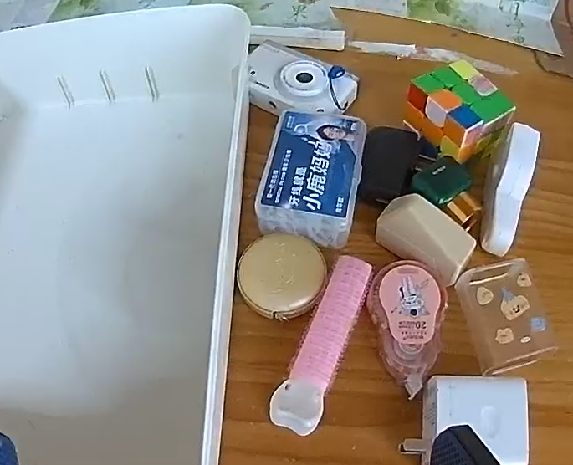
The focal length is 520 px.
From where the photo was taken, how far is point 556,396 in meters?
0.280

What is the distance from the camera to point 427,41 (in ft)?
1.432

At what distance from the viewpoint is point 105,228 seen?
1.118 feet

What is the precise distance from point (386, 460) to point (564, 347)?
5.48 inches

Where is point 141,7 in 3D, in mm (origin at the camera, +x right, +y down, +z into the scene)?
(-139, -230, 473)

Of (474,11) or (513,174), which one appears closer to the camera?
(513,174)

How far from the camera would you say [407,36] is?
1.439ft

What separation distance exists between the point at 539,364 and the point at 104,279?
0.285m

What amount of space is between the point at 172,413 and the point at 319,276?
0.384 feet

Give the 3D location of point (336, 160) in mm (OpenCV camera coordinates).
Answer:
(32, -45, 325)

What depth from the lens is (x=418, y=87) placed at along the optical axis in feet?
1.086

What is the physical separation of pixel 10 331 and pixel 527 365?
334 millimetres

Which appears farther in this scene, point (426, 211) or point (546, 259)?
point (546, 259)

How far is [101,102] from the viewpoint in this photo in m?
0.403

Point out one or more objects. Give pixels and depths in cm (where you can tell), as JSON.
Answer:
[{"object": "blue floss box", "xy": [310, 181], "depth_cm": 31.7}, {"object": "pink roller", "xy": [323, 335], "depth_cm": 27.6}, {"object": "correction tape", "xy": [405, 319], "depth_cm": 28.9}, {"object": "white plastic bin", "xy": [218, 231]}, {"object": "clear case", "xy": [509, 314]}, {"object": "white charger", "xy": [480, 421]}]

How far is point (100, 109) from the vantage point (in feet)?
1.310

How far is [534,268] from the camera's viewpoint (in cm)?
32.4

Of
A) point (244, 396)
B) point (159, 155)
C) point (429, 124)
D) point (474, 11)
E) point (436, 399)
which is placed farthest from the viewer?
point (474, 11)
